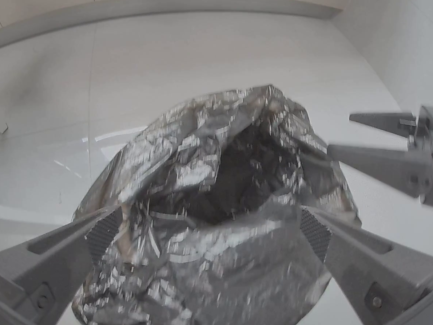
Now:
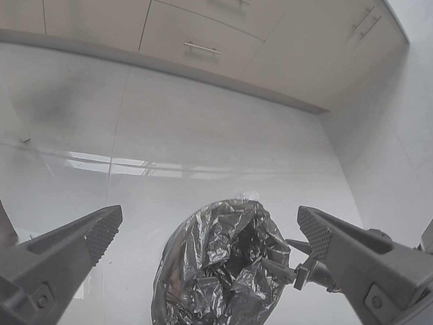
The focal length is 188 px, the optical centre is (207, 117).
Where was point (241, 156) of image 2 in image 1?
[248, 74]
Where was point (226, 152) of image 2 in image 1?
[227, 73]
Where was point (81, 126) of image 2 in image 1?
[54, 96]
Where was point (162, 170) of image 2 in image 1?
[151, 111]
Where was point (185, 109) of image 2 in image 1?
[167, 41]
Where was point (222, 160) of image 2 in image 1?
[225, 82]
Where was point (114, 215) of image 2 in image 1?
on the gripper
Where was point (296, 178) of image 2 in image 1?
[324, 86]
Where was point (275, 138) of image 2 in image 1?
[286, 47]
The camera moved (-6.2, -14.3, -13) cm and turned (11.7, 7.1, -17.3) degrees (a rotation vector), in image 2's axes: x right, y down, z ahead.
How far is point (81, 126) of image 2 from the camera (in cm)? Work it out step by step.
In image 1: (54, 96)
Lens distortion: too large to triangulate
Depth by eye: about 54.0 cm
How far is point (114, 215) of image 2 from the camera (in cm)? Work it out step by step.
In image 1: it moves with the camera, so can't triangulate
Depth by eye: about 8.3 cm
